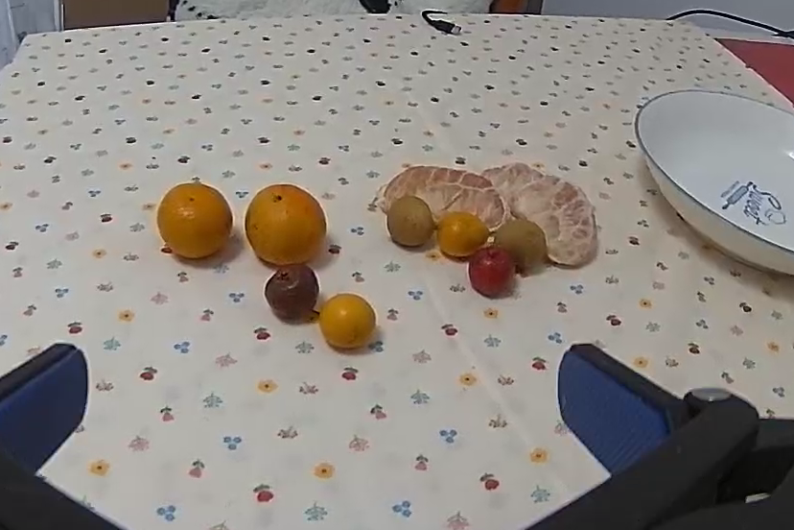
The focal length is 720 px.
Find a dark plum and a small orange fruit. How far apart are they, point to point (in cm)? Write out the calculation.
Dark plum: pixel (291, 294), depth ~ 32.2 cm
Small orange fruit: pixel (346, 320), depth ~ 30.9 cm
Difference across the image ~ 2.6 cm
Depth difference = 32.2 - 30.9 = 1.3 cm
Distance = sqrt(difference across the image**2 + depth difference**2) = sqrt(2.6**2 + 1.3**2) = 2.9 cm
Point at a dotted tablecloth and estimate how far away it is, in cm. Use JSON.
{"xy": [431, 107], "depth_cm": 51.6}
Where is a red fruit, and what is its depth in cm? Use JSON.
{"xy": [490, 272], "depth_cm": 34.4}
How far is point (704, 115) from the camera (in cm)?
47.5
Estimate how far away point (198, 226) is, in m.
0.35
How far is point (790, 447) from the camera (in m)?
0.08
